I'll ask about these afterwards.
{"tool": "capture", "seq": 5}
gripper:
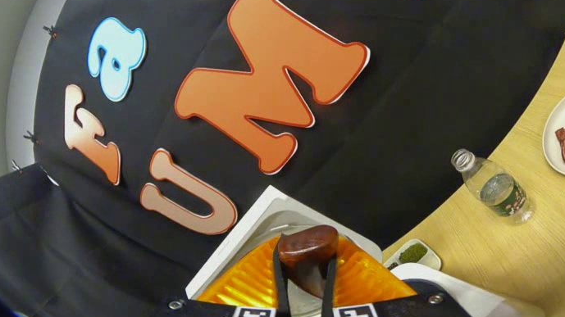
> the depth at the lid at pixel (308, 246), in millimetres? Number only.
111
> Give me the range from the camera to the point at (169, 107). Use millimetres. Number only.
564
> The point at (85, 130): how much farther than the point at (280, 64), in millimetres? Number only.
201
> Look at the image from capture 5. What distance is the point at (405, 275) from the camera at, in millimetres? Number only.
316
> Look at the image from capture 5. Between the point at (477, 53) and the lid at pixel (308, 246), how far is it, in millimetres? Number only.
552
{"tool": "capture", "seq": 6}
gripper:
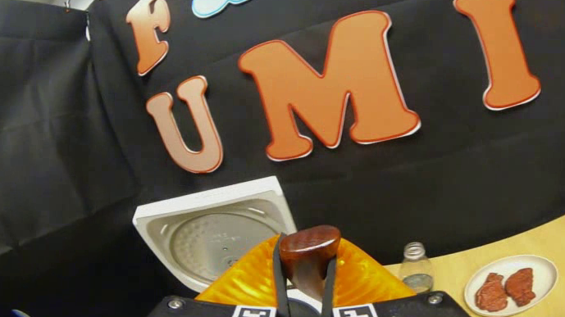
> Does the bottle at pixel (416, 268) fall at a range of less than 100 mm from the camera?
nope
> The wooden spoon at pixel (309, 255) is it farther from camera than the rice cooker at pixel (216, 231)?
nope
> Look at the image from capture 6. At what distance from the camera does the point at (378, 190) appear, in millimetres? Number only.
560
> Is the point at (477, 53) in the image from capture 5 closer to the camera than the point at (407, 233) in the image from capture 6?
yep
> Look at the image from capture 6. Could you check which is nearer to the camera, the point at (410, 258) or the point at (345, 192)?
point at (410, 258)
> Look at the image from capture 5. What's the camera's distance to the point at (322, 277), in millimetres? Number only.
114
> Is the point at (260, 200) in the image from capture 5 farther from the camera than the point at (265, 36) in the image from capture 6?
nope
